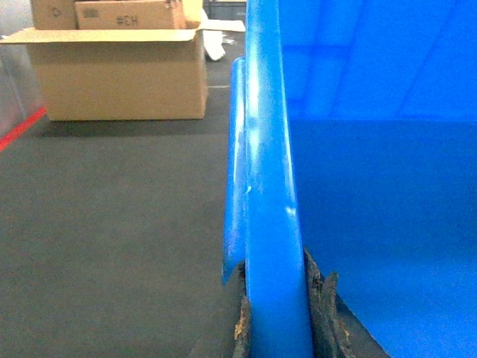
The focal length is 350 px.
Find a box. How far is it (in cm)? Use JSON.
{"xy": [135, 13], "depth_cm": 90.4}
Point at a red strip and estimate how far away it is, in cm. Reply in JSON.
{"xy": [16, 132], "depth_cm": 97.1}
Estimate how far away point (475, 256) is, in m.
0.263
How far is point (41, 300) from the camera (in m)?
0.466
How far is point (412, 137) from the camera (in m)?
0.314
